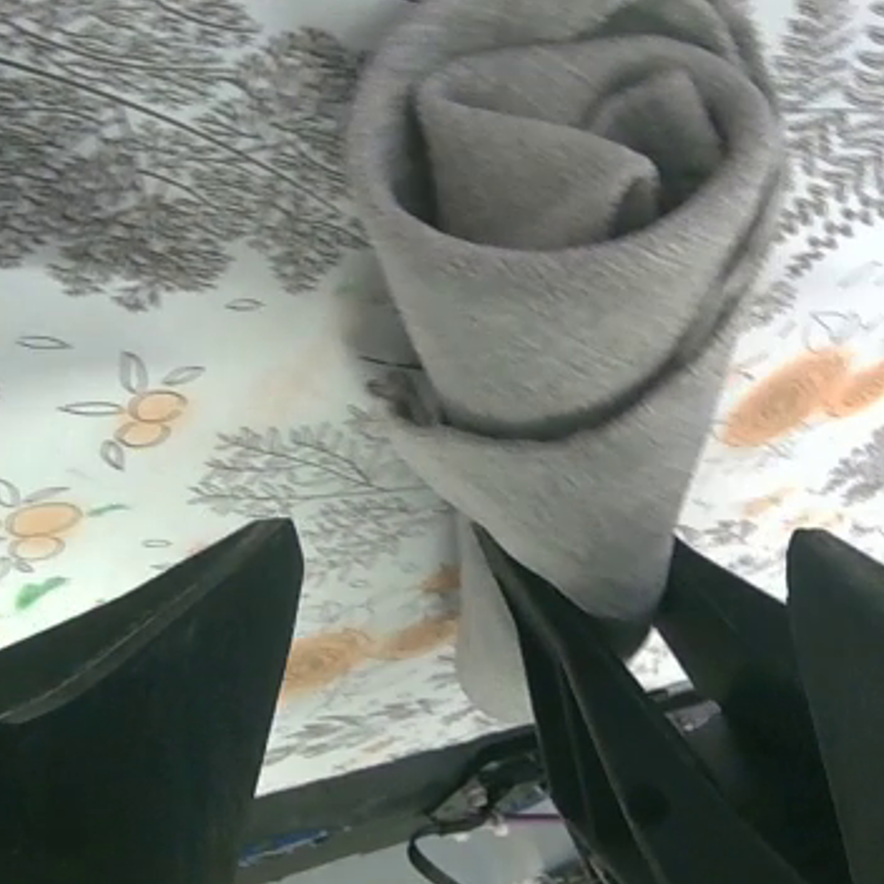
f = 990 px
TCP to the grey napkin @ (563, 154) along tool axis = 1.4 inches
